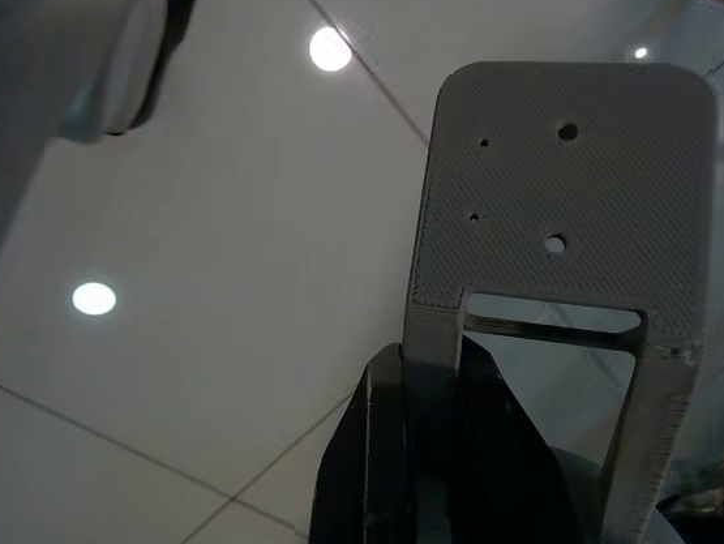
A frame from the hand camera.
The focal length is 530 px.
Input: What's the depth of the grey plate at 562,192 in this frame? A rough figure will do.
Output: ~4 inches.
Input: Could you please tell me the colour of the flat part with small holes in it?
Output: Dark grey
Input: What's the range from the camera to the spot at 654,140? A rough figure will do.
Output: ~3 inches.
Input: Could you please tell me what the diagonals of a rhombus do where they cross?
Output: They bisect each other at right angles.
Input: i need the depth for the spot at 634,230
A rough figure will do.
Output: ~3 inches.
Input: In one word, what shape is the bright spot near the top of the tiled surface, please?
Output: Round
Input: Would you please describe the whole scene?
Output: A grey part with several small holes and a rectangular opening is seen up close, with dark gripper fingers around its lower side. Behind it is a pale, glossy tiled surface with thin dark lines and bright spots of light. A blurry pale and dark object is partly visible in the upper left corner.
Input: Range to the spot at 525,165? A rough figure will do.
Output: ~4 inches.
